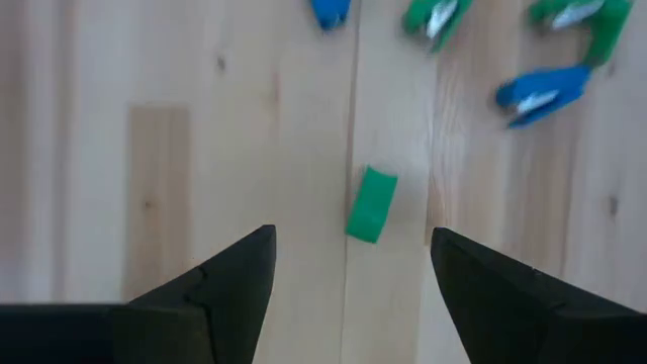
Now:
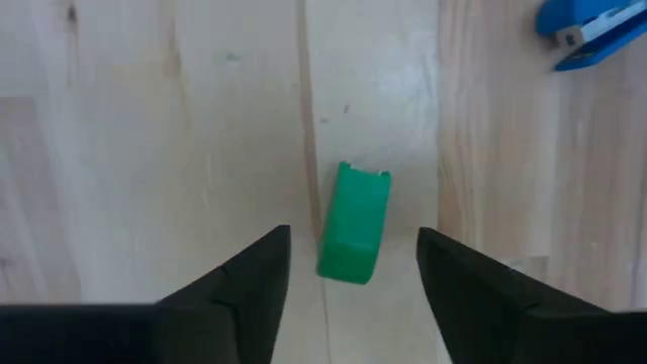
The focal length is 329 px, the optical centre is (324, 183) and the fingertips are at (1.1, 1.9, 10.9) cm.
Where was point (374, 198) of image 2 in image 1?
[386, 190]
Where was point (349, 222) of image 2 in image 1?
[369, 200]
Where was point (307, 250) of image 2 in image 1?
[339, 219]
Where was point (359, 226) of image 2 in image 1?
[374, 206]
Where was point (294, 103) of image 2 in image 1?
[343, 129]
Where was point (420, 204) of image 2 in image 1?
[415, 199]
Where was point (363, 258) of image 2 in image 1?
[374, 227]
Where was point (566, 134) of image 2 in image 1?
[515, 166]
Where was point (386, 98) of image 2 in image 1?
[400, 132]
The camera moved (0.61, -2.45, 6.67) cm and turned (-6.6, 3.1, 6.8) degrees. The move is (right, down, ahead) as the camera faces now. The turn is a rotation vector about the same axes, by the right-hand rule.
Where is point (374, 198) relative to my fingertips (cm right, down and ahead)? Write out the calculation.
Match in image 1: (386, 190)
Lens distortion: small
Corrected for the turn = (386, 190) rotated by (6.6, -3.1, -6.8) degrees = (366, 146)
Parallax in y = 146 - 198 = -52 px
Pixels from centre = 146 - 183 = -37 px
Depth = (focal length · move down - pixels from centre · move ahead) / parallax = (329 · (-2.45) - (-37) · 6.67) / (-52) = (-806.05 - (-246.79)) / (-52) = -559.26 / (-52) = 10.8 cm
Right of the camera = (x - centre x) · depth / focal length = (374 - 324) · 10.8 / 329 = 1.6 cm
Down from the camera = (y - centre y) · depth / focal length = (198 - 183) · 10.8 / 329 = 0.5 cm
Offset = (right, down, depth) - fingertips = (1.6, 0.5, 10.8) - (1.1, 1.9, 10.9) = (0.5, -1.4, -0.1) cm
If I closed now, would that point be between the fingertips? maybe
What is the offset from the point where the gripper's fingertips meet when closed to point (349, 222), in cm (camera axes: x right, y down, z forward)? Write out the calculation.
Match in image 1: (369, 200)
Lens distortion: small
Corrected for the turn = (369, 200) rotated by (6.6, -3.1, -6.8) degrees = (351, 158)
Parallax in y = 158 - 222 = -64 px
Pixels from centre = 158 - 183 = -25 px
Depth = (focal length · move down - pixels from centre · move ahead) / parallax = (329 · (-2.45) - (-25) · 6.67) / (-64) = (-806.05 - (-166.75)) / (-64) = -639.3 / (-64) = 10.0 cm
Right of the camera = (x - centre x) · depth / focal length = (349 - 324) · 10.0 / 329 = 0.8 cm
Down from the camera = (y - centre y) · depth / focal length = (222 - 183) · 10.0 / 329 = 1.2 cm
Offset = (right, down, depth) - fingertips = (0.8, 1.2, 10.0) - (1.1, 1.9, 10.9) = (-0.3, -0.7, -0.9) cm
If I closed now, would that point be between the fingertips? yes
